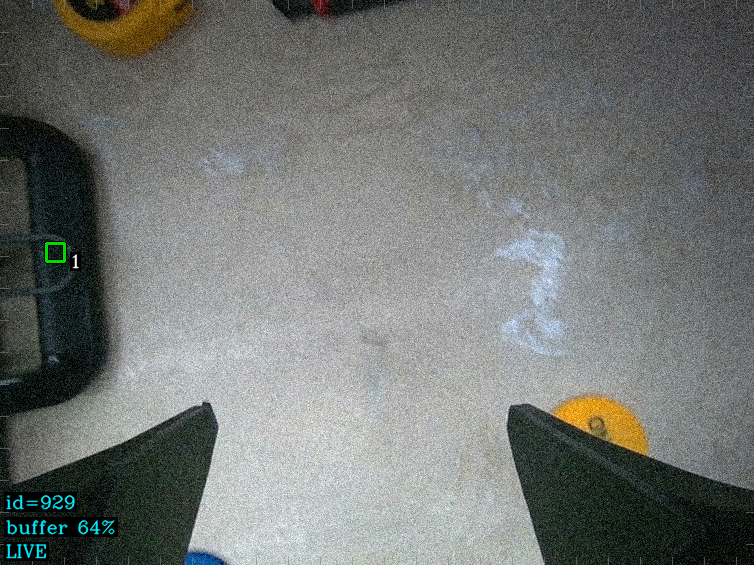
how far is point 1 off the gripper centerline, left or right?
Left 14.5 cm
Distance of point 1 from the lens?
24.1 cm
